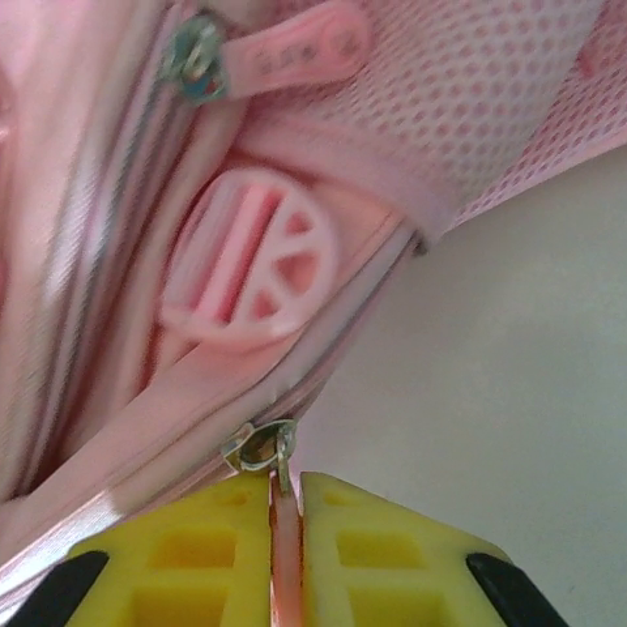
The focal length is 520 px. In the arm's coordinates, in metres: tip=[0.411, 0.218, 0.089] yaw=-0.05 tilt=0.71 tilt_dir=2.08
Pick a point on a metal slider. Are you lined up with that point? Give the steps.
Metal slider: at (261, 444)
Going straight down, the gripper lands at: (382, 448)
Gap right in the image: about -0.002 m
Gap up in the image: about 0.009 m
Image right, in the arm's axes = (cos(yaw), sin(yaw)) = (cos(-0.05), sin(-0.05)) = (0.999, -0.050)
Image up, in the arm's axes = (-sin(yaw), cos(yaw)) = (0.050, 0.999)
Move = gap right * image right + gap up * image up = -0.002 * (0.999, -0.050) + 0.009 * (0.050, 0.999) = (-0.002, 0.009) m
Target = tip + move = (0.411, 0.218) + (-0.002, 0.009) = (0.409, 0.227) m
Distance to move = sqrt((-0.002)^2 + 0.009^2) = 0.009 m
Lined up (within 0.02 m)? 0.009 < 0.02, so yes
